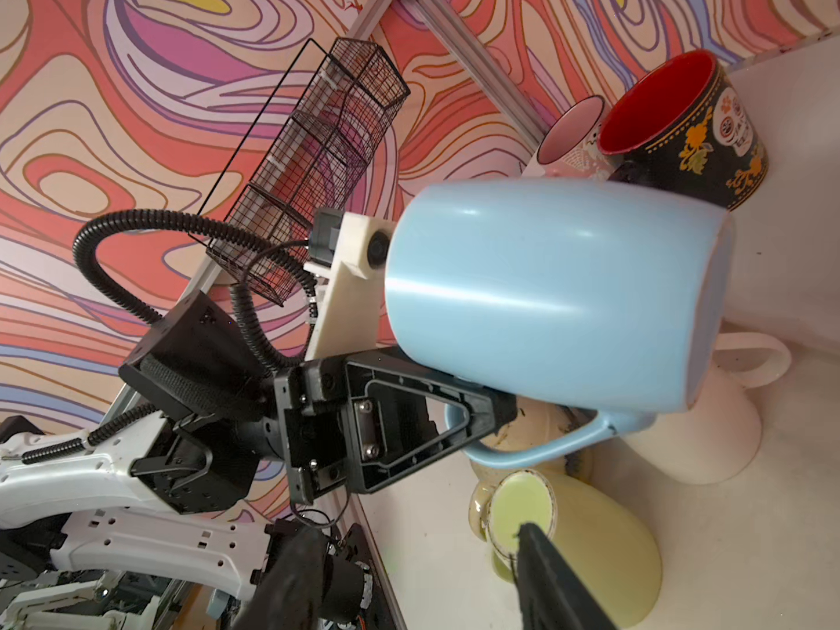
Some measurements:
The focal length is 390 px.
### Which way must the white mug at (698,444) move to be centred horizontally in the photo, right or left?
Left.

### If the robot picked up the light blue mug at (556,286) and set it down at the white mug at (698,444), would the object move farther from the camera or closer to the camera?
Farther.

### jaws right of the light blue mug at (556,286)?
No.

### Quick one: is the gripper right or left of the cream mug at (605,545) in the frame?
Left.

